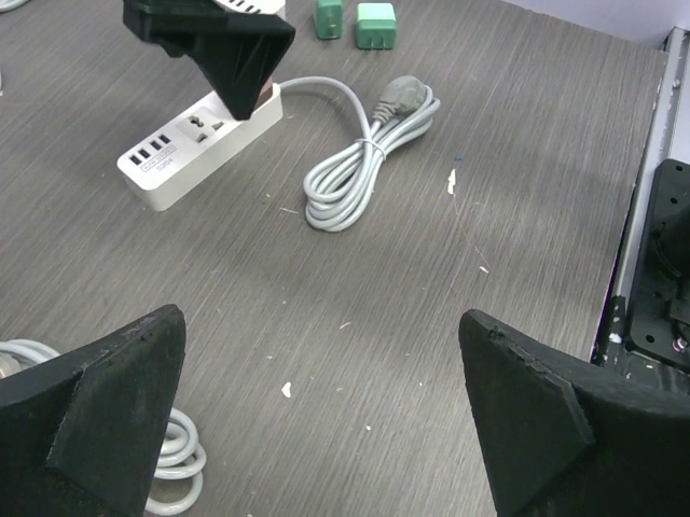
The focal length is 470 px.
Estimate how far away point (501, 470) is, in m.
0.113
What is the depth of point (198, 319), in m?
0.357
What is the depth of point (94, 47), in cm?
49.6
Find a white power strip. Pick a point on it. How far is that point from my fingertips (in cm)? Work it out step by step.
Where the fingertips would meet: at (320, 317), depth ≈ 14.9 cm
White power strip: at (168, 164), depth ≈ 38.7 cm
Forward = object depth - fingertip depth = 38.7 - 14.9 = 23.8 cm
Right of the fingertips ≈ -13.0 cm
Down from the fingertips ≈ -9.9 cm
Distance = √(forward² + right² + down²) = √(23.8² + (-13.0)² + (-9.9)²) = 28.9 cm
